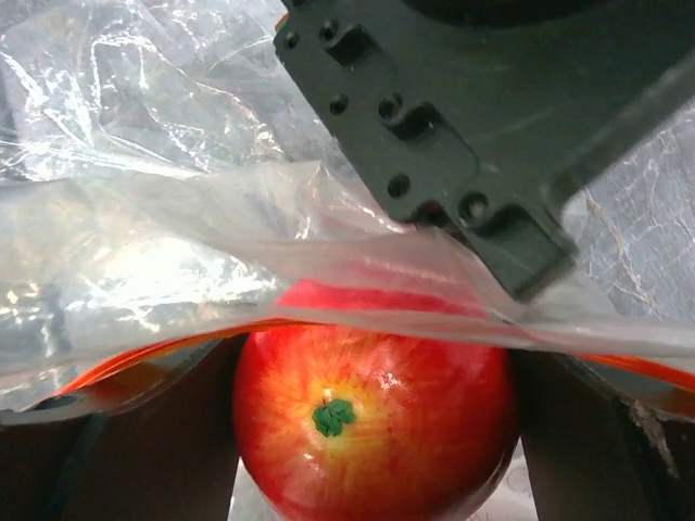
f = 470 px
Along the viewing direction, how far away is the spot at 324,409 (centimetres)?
8.2 centimetres
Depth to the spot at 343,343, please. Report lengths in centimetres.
8.5 centimetres
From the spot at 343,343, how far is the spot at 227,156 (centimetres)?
11.7 centimetres
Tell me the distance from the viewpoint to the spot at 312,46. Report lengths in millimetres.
83 millimetres
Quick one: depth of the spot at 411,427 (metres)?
0.080 metres
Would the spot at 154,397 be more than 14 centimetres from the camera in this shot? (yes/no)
No
